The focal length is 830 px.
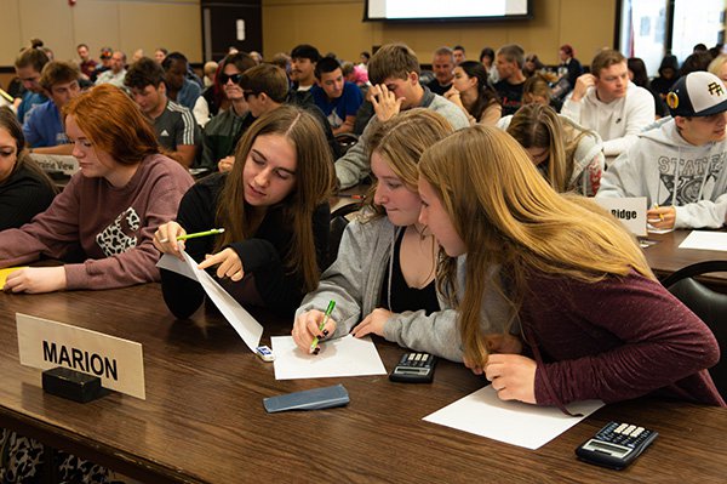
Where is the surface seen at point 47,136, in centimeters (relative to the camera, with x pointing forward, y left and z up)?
(554, 210, 70)

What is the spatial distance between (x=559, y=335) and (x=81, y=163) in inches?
63.7

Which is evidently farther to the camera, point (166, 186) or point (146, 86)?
point (146, 86)

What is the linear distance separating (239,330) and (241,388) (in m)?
0.21

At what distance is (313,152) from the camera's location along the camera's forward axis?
2053 mm

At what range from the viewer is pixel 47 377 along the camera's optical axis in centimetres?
155

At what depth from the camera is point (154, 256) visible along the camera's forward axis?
7.65 ft

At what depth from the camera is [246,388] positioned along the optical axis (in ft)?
5.11

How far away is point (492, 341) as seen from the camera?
1552mm

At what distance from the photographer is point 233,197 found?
6.83ft

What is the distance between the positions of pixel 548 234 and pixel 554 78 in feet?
29.1

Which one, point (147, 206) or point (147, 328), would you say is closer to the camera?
point (147, 328)

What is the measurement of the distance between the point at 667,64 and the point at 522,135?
756 cm

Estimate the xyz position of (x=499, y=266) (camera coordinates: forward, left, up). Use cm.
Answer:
(145, -24, -4)

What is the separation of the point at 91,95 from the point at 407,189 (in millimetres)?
1125

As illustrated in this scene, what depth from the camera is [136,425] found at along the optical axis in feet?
4.62

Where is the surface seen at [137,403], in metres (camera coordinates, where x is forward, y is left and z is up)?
(1.50, 0.41, -0.29)

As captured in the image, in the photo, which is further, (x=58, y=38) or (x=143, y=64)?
(x=58, y=38)

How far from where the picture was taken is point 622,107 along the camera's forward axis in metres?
5.17

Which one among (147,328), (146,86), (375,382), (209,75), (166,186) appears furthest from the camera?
(209,75)

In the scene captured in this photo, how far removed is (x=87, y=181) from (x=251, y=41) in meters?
14.5

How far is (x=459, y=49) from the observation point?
12.7 m

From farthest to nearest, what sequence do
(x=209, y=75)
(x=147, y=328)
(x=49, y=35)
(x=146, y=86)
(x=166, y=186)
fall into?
(x=49, y=35)
(x=209, y=75)
(x=146, y=86)
(x=166, y=186)
(x=147, y=328)
